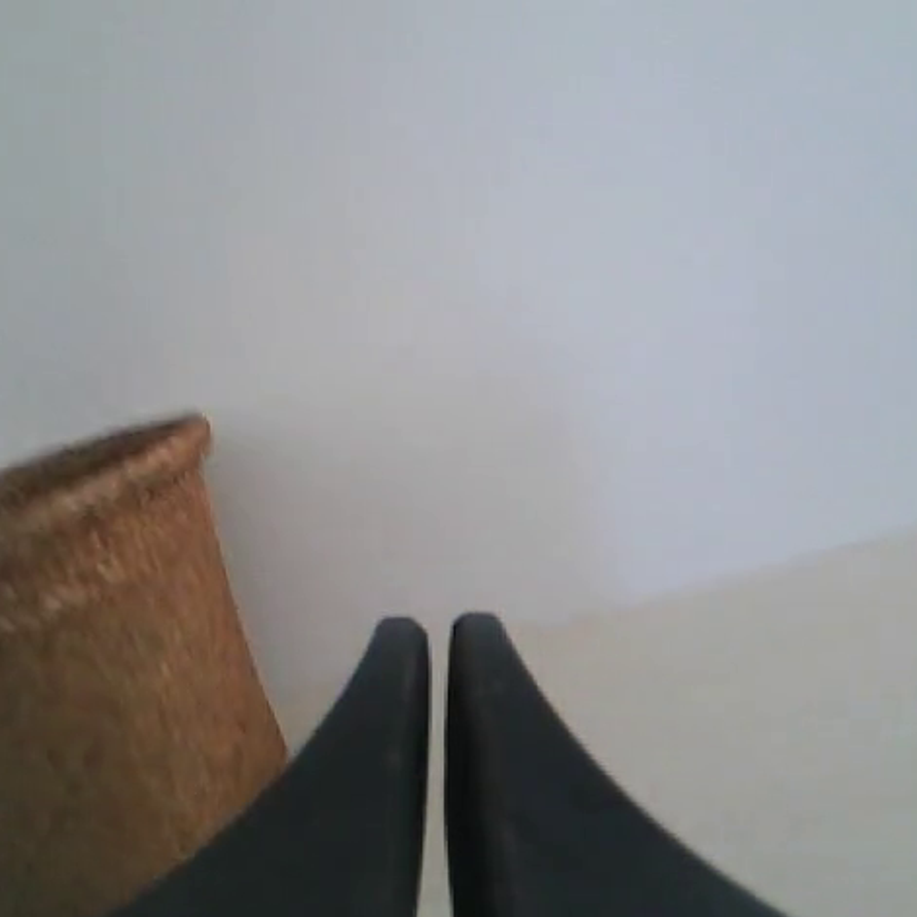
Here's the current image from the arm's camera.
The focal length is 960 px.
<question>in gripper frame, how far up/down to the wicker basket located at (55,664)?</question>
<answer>21.0 centimetres down</answer>
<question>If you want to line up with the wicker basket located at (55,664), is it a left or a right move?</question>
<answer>left</answer>
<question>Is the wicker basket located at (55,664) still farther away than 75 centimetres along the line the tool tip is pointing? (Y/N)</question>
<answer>N</answer>
